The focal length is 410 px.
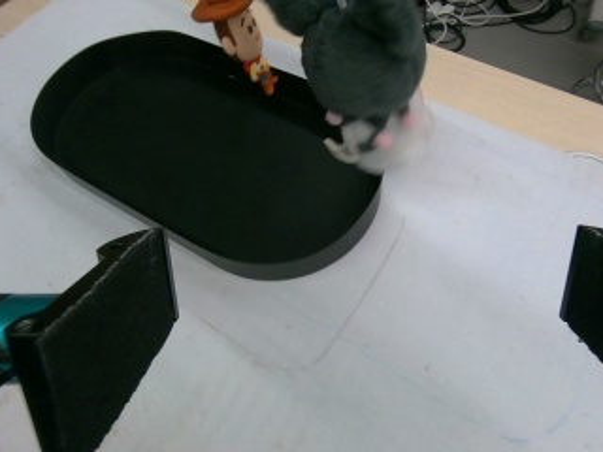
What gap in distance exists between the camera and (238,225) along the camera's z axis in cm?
29.4

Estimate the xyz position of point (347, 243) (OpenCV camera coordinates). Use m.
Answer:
(0.030, 0.011, 0.263)

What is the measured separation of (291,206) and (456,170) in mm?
125

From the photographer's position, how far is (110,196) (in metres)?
0.29

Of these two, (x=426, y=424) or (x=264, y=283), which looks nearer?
(x=426, y=424)

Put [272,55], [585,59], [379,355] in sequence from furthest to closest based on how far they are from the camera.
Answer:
[585,59]
[272,55]
[379,355]

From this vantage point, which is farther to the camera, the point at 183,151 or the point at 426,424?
the point at 183,151

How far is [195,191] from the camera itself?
31.2 cm

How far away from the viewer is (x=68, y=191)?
0.33 metres

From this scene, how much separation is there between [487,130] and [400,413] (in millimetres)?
217

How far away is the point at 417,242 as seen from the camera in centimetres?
27.4

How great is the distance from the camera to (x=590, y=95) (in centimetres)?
104.2

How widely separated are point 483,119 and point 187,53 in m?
0.27

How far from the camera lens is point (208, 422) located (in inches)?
9.34

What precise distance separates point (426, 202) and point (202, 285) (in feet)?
0.54

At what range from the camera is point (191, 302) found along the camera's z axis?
274 millimetres

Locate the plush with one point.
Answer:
[368, 57]

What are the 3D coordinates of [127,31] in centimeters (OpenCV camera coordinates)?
(-17.6, -19.8, 42.2)
